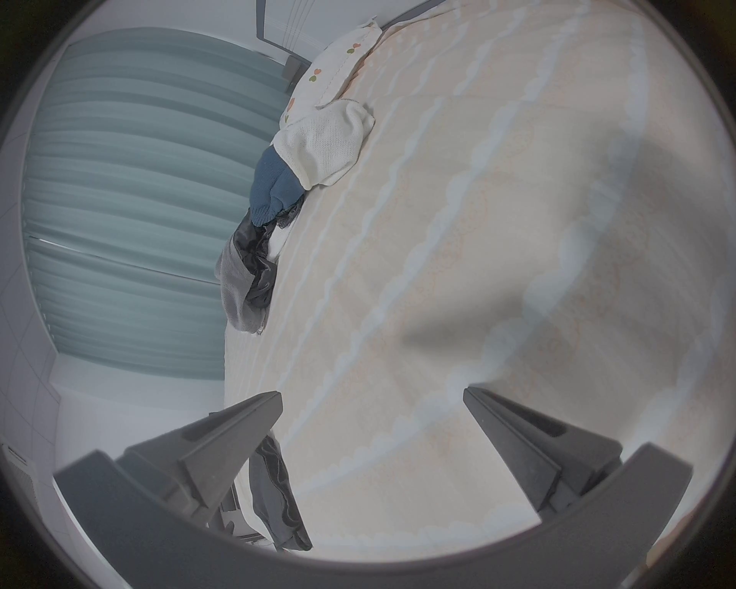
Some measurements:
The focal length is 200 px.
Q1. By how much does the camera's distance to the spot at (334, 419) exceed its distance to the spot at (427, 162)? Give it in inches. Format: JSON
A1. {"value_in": 1.4}

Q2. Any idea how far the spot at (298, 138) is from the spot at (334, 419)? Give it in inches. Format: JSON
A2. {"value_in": 12.5}

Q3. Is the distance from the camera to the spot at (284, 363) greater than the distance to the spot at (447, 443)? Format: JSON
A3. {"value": true}

